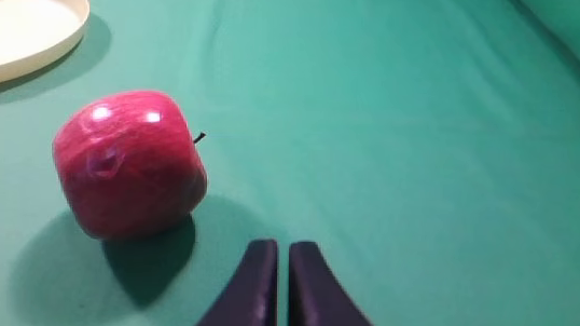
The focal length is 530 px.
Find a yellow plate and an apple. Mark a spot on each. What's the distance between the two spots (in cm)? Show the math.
Yellow plate: at (0, 25), depth ≈ 48.3 cm
Apple: at (130, 162), depth ≈ 25.1 cm
Difference in the image plane ≈ 21.1 cm
Depth difference = 48.3 - 25.1 = 23.2 cm
Distance = √(difference in the image plane² + depth difference²) = √(21.1² + 23.2²) = 31.4 cm
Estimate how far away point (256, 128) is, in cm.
38.7
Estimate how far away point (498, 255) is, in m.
0.297
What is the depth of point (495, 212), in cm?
32.3
